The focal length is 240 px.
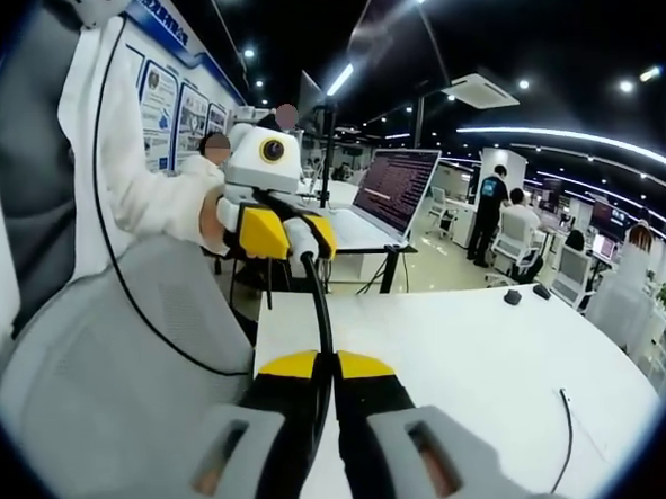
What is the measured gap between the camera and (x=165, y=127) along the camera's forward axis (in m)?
1.65

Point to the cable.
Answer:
(320, 302)

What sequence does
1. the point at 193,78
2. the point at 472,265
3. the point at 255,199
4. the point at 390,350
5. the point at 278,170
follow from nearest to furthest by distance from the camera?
the point at 255,199, the point at 278,170, the point at 390,350, the point at 193,78, the point at 472,265

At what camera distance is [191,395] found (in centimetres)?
20.3

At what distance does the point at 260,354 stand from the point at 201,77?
327.4 centimetres

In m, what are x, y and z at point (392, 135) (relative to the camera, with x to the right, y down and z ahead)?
(1.313, -2.488, 4.681)

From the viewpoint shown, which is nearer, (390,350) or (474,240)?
(390,350)

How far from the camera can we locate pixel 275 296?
546mm

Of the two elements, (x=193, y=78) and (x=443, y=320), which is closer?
(x=443, y=320)

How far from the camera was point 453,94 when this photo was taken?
2.61 meters

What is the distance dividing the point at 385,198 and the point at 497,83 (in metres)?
2.87

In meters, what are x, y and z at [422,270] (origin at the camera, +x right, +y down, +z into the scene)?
(1.067, 0.257, 2.713)

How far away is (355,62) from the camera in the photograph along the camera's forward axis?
680 mm

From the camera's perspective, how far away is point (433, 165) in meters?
0.50

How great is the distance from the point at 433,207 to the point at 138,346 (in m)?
4.88

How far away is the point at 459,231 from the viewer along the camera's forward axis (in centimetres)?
388.7

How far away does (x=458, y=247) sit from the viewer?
384.4cm

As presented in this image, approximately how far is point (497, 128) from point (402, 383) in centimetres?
522.5
